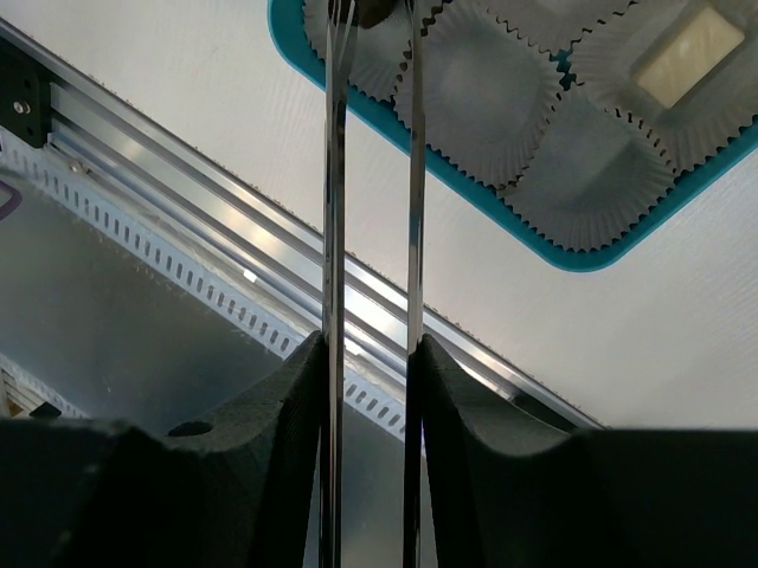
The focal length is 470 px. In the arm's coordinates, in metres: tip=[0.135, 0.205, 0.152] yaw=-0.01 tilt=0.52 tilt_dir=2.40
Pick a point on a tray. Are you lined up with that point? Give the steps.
Tray: at (282, 32)
Spot straight below the gripper: (475, 198)
Gap right in the picture ≈ -0.082 m
Gap up in the picture ≈ 0.083 m
Picture right, in the arm's axes = (cos(yaw), sin(yaw)) = (cos(-0.01), sin(-0.01)) = (1.000, -0.010)
Picture up, in the arm's axes = (-sin(yaw), cos(yaw)) = (0.010, 1.000)
Move = gap right × picture right + gap up × picture up = -0.082 × (1.000, -0.010) + 0.083 × (0.010, 1.000) = (-0.081, 0.084) m
New position = tip + move = (0.135, 0.205) + (-0.081, 0.084) = (0.054, 0.289) m
Length of the move = √((-0.081)² + 0.084²) = 0.117 m
Lined up (within 0.02 m)? 0.117 ≥ 0.02, so no
